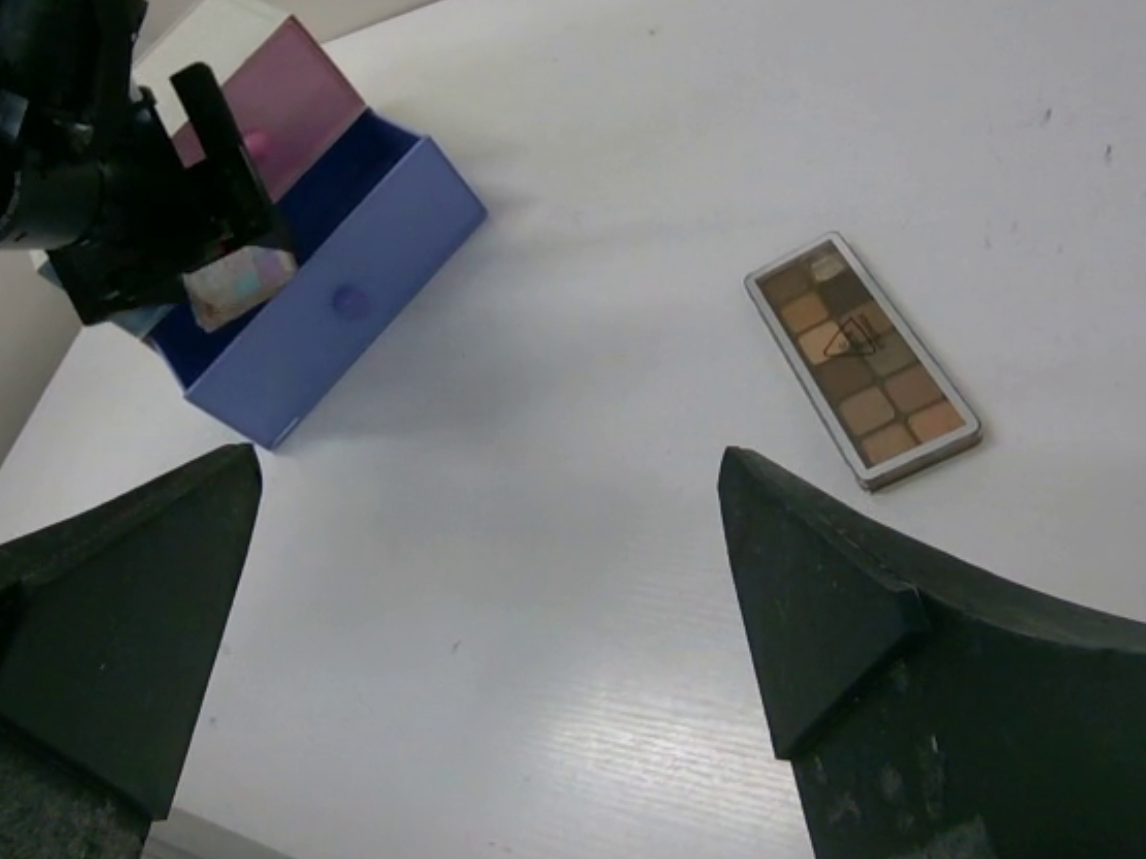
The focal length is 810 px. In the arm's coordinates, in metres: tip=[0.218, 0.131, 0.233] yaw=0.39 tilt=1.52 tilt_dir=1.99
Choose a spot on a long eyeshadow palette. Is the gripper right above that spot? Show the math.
Long eyeshadow palette: pixel (895, 411)
Spot straight below the gripper: (806, 723)
Offset right in the picture ≈ 0.062 m
Offset up in the picture ≈ 0.115 m
Picture right, in the arm's axes = (cos(yaw), sin(yaw)) = (cos(0.39), sin(0.39)) = (0.925, 0.380)
Picture up, in the arm's axes = (-sin(yaw), cos(yaw)) = (-0.380, 0.925)
Move = offset right × picture right + offset up × picture up = 0.062 × (0.925, 0.380) + 0.115 × (-0.380, 0.925) = (0.014, 0.130) m
New position = tip + move = (0.218, 0.131) + (0.014, 0.130) = (0.232, 0.261) m
Distance to move = √(0.014² + 0.130²) = 0.131 m
Lined up (within 0.02 m)? 0.131 ≥ 0.02, so no
